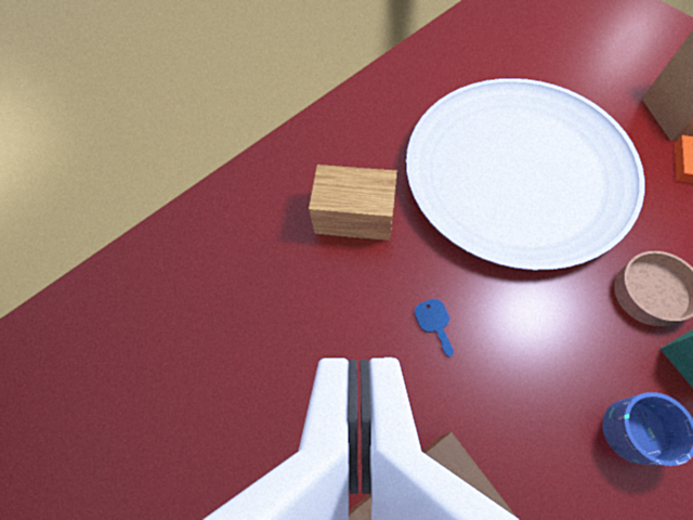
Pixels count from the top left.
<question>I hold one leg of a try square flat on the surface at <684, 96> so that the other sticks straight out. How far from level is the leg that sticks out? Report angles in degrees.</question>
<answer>0</answer>
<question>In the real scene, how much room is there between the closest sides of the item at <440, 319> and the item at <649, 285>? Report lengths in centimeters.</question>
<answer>15</answer>
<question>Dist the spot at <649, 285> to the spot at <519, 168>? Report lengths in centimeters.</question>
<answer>16</answer>
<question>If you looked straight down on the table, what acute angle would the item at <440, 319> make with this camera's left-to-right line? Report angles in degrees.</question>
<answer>70</answer>
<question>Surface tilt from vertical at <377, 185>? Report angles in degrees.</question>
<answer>90</answer>
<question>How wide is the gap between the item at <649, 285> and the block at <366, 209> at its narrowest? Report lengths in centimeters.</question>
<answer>20</answer>
